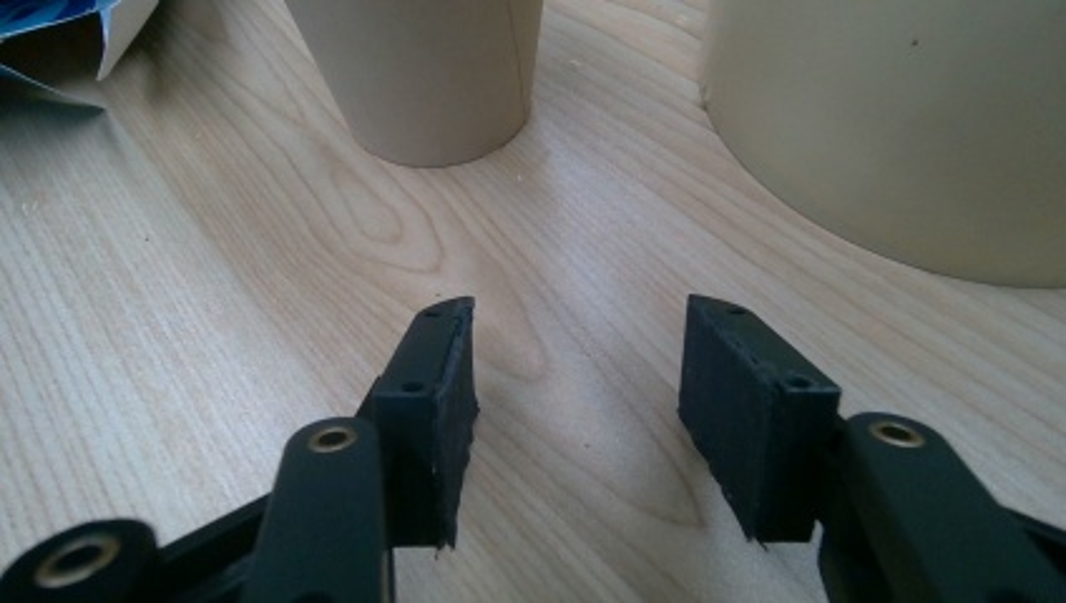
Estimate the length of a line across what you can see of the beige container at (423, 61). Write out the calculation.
Actual span ≈ 5.0 cm
Opposite edges: (328, 82), (531, 82)
Span in pixels = 531 - 328 = 203 px
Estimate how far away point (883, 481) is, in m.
0.055
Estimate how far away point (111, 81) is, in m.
0.164
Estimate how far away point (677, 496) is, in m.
0.100
